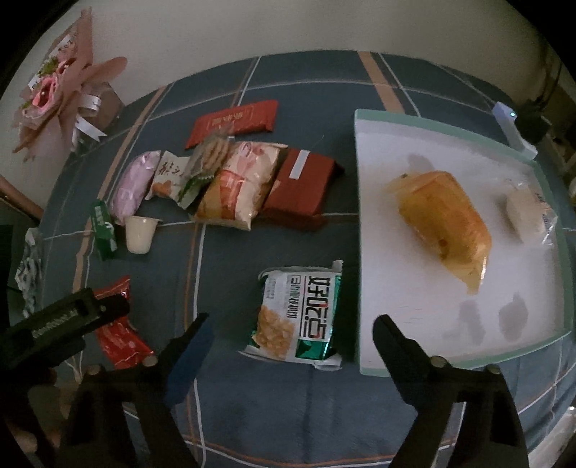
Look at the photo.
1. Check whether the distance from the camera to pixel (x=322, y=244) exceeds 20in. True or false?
false
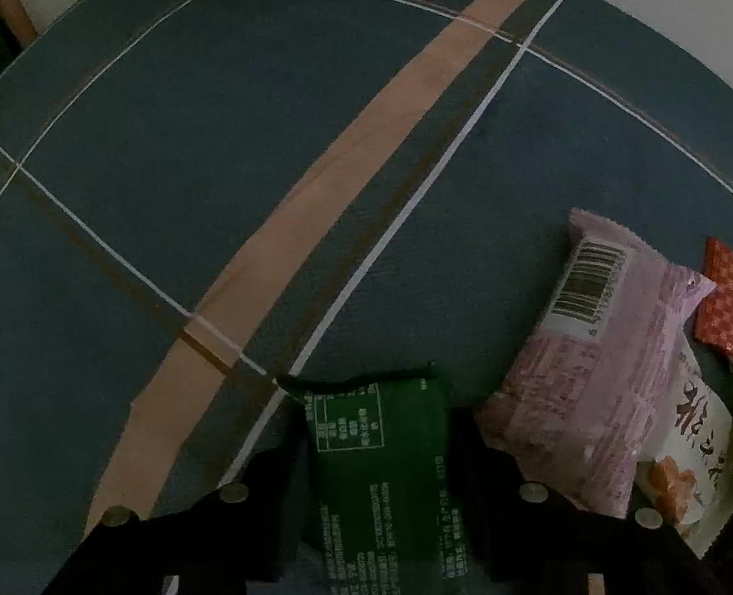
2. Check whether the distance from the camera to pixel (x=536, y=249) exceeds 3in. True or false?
true
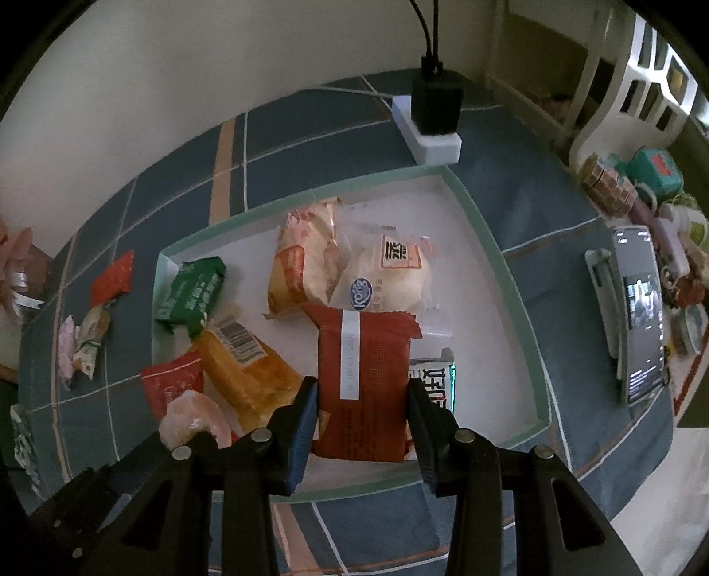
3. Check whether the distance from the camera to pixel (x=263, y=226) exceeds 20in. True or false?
false
